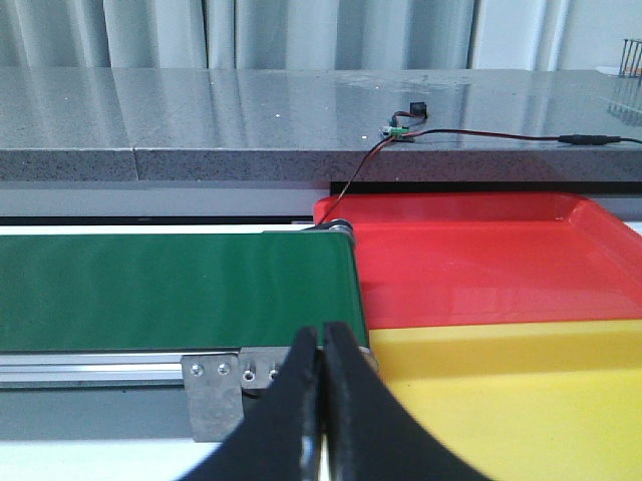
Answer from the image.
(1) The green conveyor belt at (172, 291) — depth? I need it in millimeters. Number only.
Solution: 342
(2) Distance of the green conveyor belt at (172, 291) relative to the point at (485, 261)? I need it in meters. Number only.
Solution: 0.329
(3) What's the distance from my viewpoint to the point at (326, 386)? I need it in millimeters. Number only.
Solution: 89
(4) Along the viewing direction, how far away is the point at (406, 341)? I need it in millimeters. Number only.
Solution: 355
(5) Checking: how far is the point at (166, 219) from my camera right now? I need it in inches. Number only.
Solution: 24.0
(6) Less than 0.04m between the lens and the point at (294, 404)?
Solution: No.
